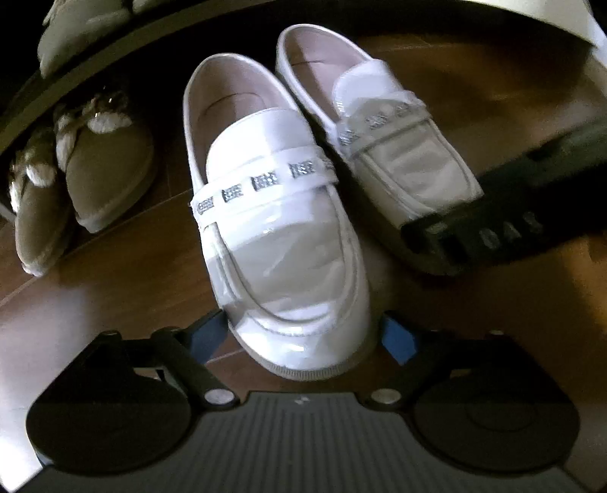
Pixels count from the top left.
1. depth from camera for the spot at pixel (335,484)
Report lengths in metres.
0.036 m.
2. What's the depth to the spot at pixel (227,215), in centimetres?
12.9 cm.
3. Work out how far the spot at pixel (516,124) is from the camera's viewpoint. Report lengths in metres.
0.237 m.
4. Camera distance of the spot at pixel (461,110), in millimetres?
247 mm.
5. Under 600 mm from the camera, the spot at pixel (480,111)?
Yes.
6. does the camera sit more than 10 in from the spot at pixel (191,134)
No.
